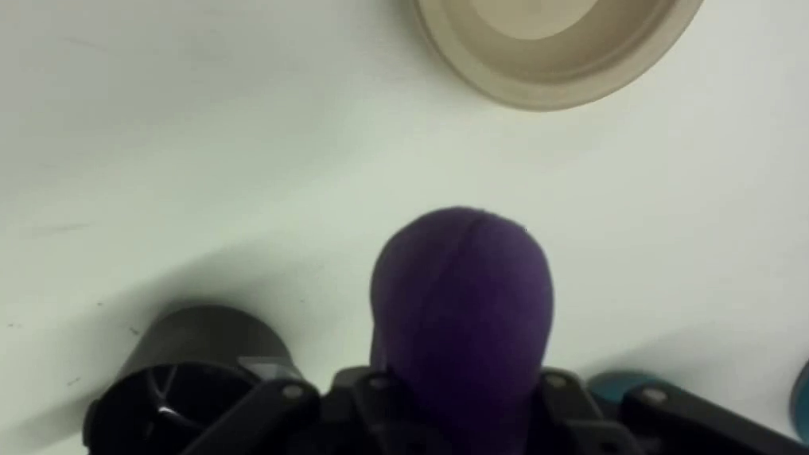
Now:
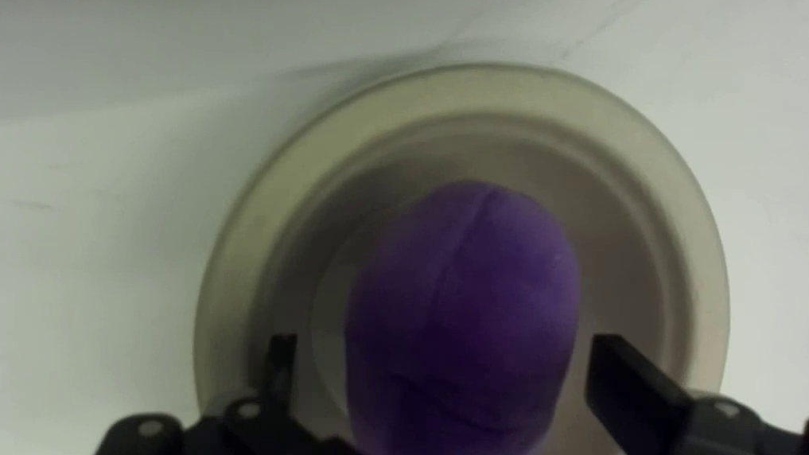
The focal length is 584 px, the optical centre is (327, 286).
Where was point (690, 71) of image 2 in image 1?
out of view
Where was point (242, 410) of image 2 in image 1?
on the gripper
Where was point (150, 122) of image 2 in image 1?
out of view
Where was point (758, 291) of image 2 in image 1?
out of view
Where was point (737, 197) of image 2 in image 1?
out of view
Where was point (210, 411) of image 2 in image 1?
on the gripper
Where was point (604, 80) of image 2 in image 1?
out of view
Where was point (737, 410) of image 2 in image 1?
on the gripper
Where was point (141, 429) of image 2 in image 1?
on the gripper
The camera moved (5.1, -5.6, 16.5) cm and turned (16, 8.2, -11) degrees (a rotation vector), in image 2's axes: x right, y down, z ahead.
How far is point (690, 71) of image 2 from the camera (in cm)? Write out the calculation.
Match in image 1: out of view, so can't triangulate
Estimated depth ≈ 20.2 cm
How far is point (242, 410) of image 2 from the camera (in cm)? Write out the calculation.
Match in image 1: it moves with the camera, so can't triangulate
Estimated depth ≈ 11.7 cm
